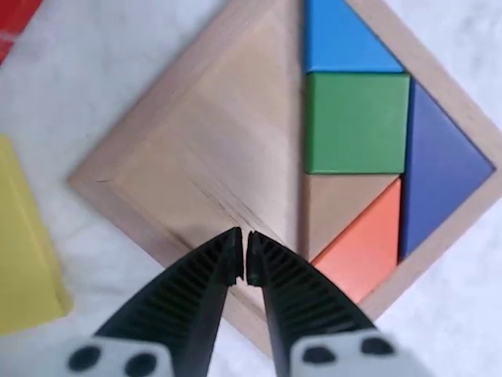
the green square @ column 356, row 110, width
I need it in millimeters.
Approximately 35 mm.

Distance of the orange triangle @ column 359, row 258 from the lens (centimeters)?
Roughly 13.2 cm.

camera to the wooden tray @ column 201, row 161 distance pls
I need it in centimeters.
13.0 cm or so.

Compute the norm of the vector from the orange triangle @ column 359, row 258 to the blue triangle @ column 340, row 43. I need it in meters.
Close to 0.077 m.

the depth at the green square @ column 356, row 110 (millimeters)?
Around 125 mm.

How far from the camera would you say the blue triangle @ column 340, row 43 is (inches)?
Roughly 4.8 in from the viewpoint.

